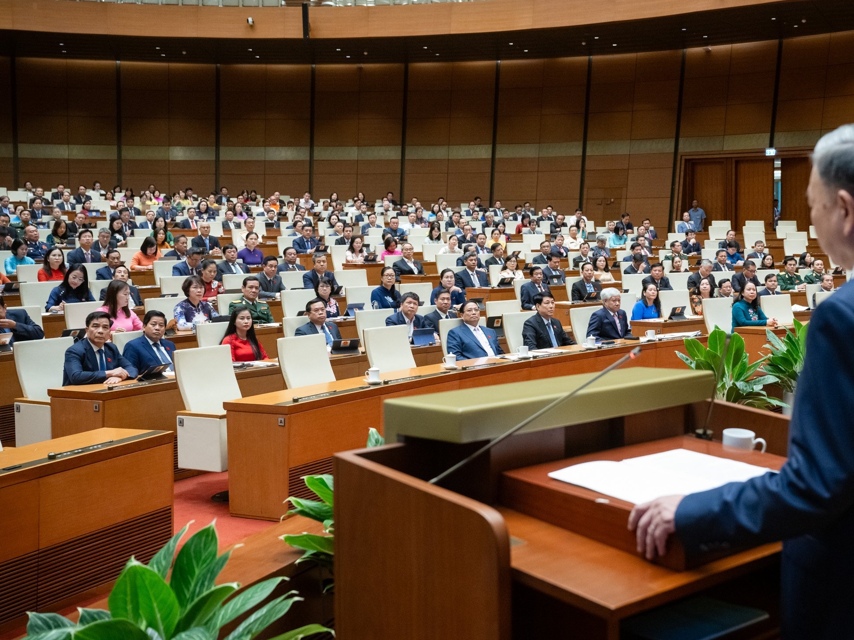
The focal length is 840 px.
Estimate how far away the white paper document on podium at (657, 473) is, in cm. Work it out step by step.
Opposite edges: (548, 474), (768, 469)
Real size ~ 33.2 cm
Apparent size = sqrt((768 - 548)**2 + (474 - 469)**2) = 220 px
Distance = focal length * real size / apparent size = 840 * 33.2 / 220 = 126.8 cm
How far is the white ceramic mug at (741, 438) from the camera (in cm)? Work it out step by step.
Opposite edges: (722, 434), (766, 443)
Real size ~ 7.7 cm
Apparent size = sqrt((766 - 722)**2 + (443 - 434)**2) = 45 px
Distance = focal length * real size / apparent size = 840 * 7.7 / 45 = 143.7 cm
